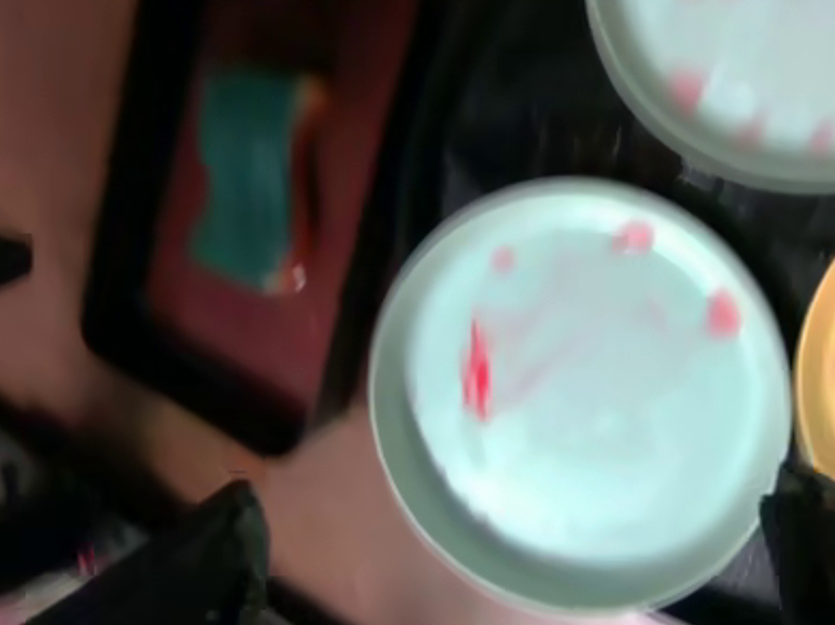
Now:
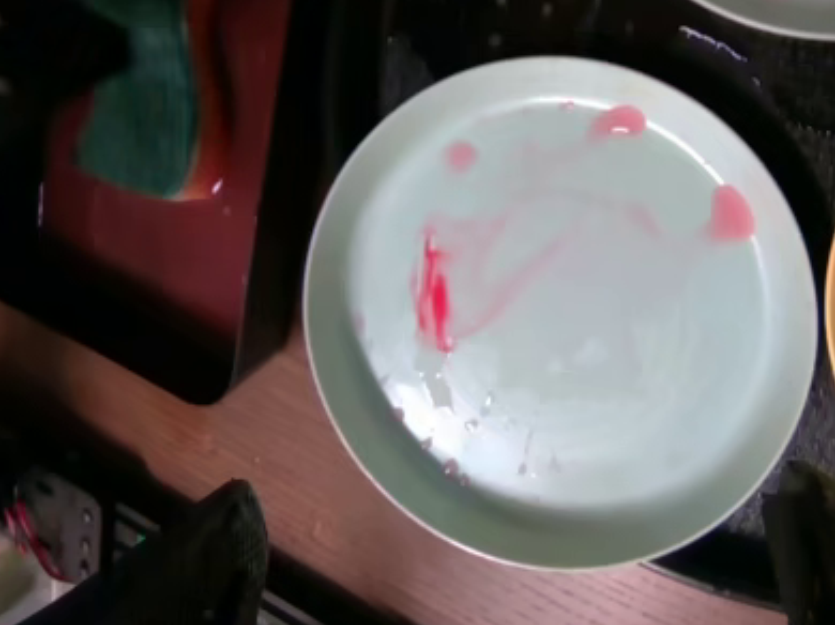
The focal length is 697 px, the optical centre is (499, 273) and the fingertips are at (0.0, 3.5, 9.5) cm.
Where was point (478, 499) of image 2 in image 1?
[507, 549]
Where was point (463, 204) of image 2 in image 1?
[505, 299]
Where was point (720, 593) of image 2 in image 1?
out of view
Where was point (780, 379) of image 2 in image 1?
[761, 454]
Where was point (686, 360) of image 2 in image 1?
[683, 436]
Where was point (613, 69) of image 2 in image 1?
[628, 195]
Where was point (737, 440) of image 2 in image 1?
[727, 505]
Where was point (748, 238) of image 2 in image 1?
[734, 335]
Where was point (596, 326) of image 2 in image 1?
[610, 405]
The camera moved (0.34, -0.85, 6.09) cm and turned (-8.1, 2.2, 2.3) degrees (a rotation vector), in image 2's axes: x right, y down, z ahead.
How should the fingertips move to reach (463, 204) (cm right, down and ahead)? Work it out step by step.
Match in image 1: (505, 299)
Lens distortion: small
Without the rotation = (505, 299) rotated by (8.1, -2.2, -2.3) degrees = (477, 200)
Disparity in x = 477 − 463 = 14 px
Pixels from centre = 477 − 499 = -22 px
Depth = (focal length × move right − pixels from centre × move ahead) ÷ disparity = (697 × 0.34 − (-22) × 6.09) ÷ 14 = (236.98 − (-133.98)) ÷ 14 = 370.96 ÷ 14 = 26.5 cm
Right of the camera = (x − centre x) × depth ÷ focal length = (463 − 499) × 26.5 ÷ 697 = -1.4 cm
Down from the camera = (y − centre y) × depth ÷ focal length = (204 − 273) × 26.5 ÷ 697 = -2.6 cm
From the fingertips = (right, down, depth) − fingertips = (-1.4, -2.6, 26.5) − (0.0, 3.5, 9.5) = (-1.4, -6.1, 17.0) cm
If I closed now, would that point be between the fingertips? no
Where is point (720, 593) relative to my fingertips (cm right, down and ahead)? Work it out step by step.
Match in image 1: out of view, so can't triangulate
Estimated depth ≈ 26.6 cm
Right of the camera ≈ 8.5 cm
Down from the camera ≈ 12.4 cm
From the fingertips = (right, down, depth) − fingertips = (8.5, 12.4, 26.6) − (0.0, 3.5, 9.5) = (8.5, 8.9, 17.1) cm
If I closed now, would that point be between the fingertips? no
